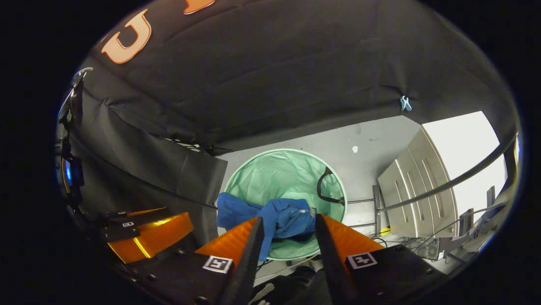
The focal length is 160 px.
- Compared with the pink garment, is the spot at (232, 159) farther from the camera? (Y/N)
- I'd need a view that shows the pink garment, and this one doesn't.
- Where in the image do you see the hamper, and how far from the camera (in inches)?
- (273, 174), 29.7 inches
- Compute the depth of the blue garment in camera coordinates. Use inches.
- The z-distance from the camera to the blue garment is 21.4 inches.
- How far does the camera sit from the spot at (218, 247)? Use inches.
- The spot at (218, 247) is at a depth of 3.4 inches.
